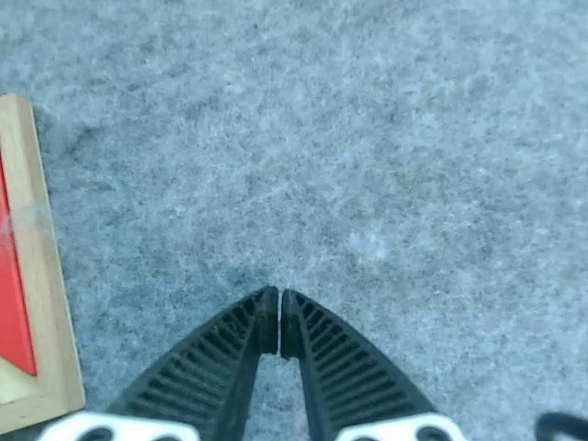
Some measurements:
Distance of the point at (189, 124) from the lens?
Approx. 6 inches.
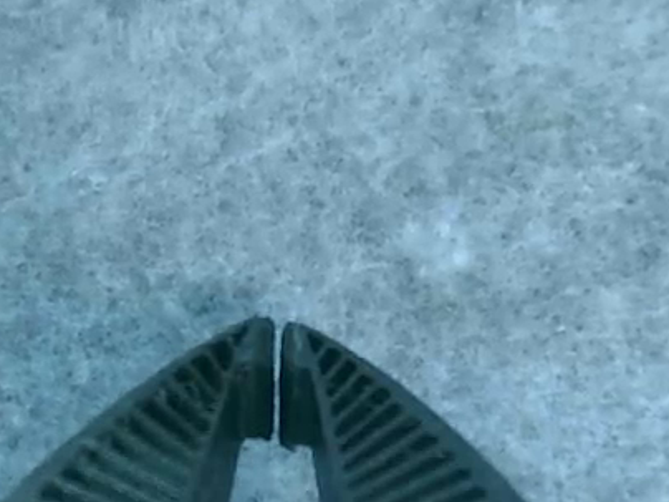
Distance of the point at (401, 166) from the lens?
Approx. 6 inches.
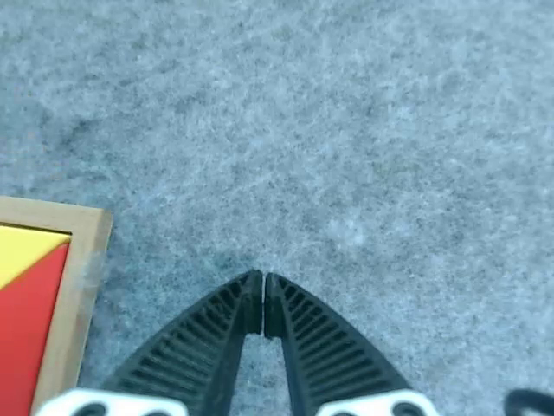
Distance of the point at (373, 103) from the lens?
Approx. 6 inches.
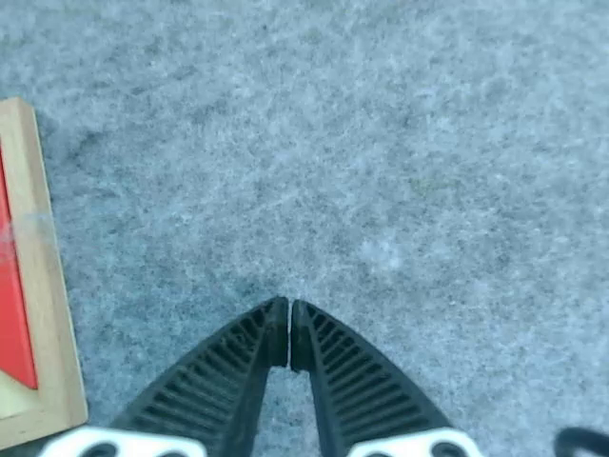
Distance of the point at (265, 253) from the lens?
Approx. 6 inches.
